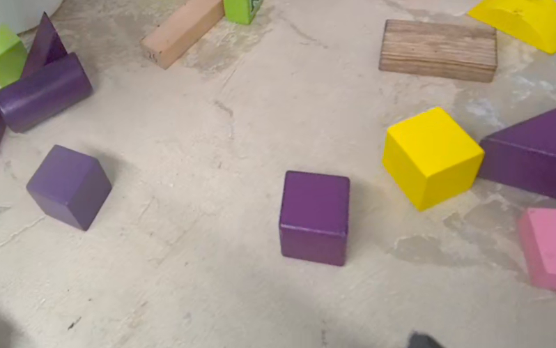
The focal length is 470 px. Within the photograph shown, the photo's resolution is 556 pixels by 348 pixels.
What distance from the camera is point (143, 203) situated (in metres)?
0.266

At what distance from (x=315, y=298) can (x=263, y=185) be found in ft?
0.204

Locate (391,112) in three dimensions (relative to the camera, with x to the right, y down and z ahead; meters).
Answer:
(0.062, -0.035, 0.294)

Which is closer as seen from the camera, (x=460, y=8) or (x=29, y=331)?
(x=29, y=331)

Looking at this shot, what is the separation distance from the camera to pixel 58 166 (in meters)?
0.244

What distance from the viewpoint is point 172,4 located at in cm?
36.0

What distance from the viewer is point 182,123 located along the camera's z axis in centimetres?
29.6

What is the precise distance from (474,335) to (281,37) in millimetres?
197

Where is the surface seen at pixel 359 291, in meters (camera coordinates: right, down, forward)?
(0.034, 0.048, 0.240)

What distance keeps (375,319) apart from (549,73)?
173mm

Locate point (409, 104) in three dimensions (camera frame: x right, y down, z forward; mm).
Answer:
(73, -40, 297)

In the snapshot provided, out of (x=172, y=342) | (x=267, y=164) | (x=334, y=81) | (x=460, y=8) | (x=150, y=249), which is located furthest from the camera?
(x=460, y=8)

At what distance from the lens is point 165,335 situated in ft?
0.751

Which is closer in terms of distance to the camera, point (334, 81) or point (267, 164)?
point (267, 164)

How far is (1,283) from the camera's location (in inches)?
9.49

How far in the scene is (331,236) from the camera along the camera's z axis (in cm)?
22.3

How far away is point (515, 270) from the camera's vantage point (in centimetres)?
24.5

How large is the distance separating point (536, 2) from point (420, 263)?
0.570 ft

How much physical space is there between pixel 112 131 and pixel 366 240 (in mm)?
164

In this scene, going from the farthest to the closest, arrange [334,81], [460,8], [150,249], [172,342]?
1. [460,8]
2. [334,81]
3. [150,249]
4. [172,342]

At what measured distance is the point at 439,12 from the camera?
13.24 inches

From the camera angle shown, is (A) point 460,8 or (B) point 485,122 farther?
(A) point 460,8

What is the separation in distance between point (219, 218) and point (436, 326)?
4.24 inches
